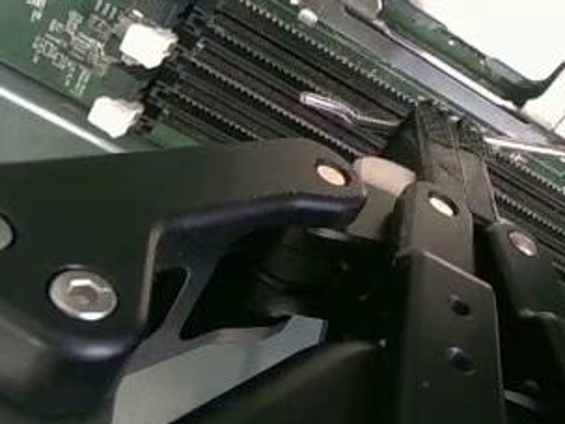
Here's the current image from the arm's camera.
what depth is the thin metal lever at (353, 111) at
(in inches) Just the number. 7.0
Tell me how far into the scene the spot at (394, 40) sits, measured from the camera. (in inches) Just the number. 6.4
Range to the spot at (62, 333)? (in inches) Just the number. 2.7
Figure out the depth difference between the spot at (191, 83) and the closer spot at (554, 297)
(in inches) Just the number. 2.7
closer one? the spot at (500, 172) / the spot at (345, 357) spot at (345, 357)
How much distance lies between the spot at (191, 83) and the thin metal lever at (353, 111), point to point? (in inches) Just the number. 1.5
